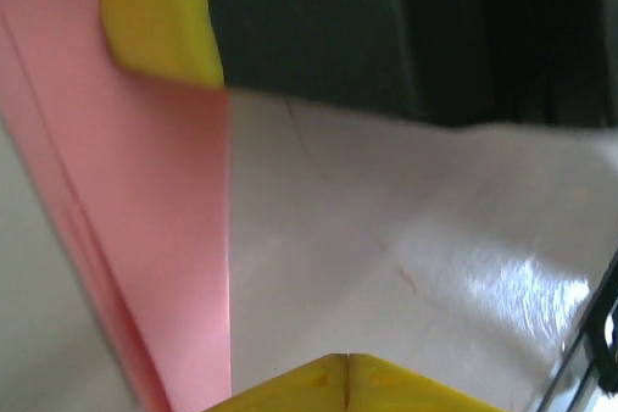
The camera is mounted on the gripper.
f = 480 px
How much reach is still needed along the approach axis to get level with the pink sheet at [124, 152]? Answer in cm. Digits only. 3.3
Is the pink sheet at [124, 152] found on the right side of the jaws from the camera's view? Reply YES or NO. NO
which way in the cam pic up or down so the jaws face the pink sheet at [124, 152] up
